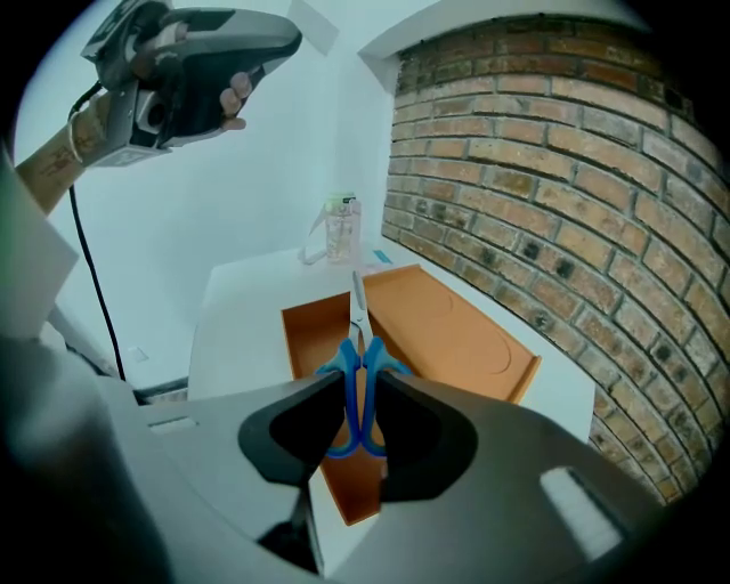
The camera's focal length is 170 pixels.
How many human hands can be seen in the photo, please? There is one human hand in view.
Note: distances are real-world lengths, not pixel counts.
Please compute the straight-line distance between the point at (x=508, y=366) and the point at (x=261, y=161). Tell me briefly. That's roughly 672 millimetres.
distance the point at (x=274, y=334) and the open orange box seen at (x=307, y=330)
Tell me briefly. About 58 millimetres.
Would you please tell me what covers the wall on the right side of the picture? The wall on the right is covered in bricks.
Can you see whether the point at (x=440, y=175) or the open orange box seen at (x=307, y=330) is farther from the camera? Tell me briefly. The point at (x=440, y=175) is further away.
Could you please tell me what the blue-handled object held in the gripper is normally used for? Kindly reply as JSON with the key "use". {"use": "cutting things such as paper"}
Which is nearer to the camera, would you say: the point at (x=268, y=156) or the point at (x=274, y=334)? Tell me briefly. The point at (x=274, y=334), I think.
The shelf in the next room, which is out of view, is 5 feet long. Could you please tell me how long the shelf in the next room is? It is 5 feet long.
